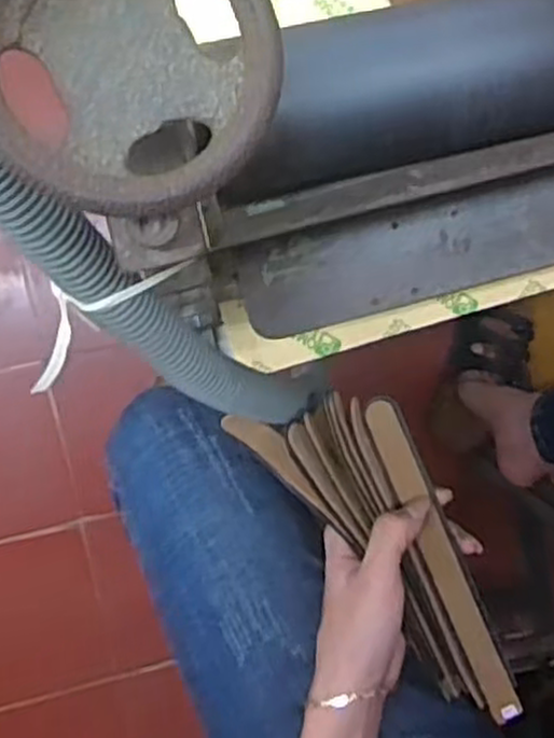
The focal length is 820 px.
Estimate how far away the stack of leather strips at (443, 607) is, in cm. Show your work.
Endpoints: (252, 420), (506, 724)
True size ≈ 22.1 cm
Size in pixels = sqrt((506 - 252)^2 + (724 - 420)^2) = 396 px
Depth = focal length * true size / size in pixels = 820 * 22.1 / 396 = 45.8 cm
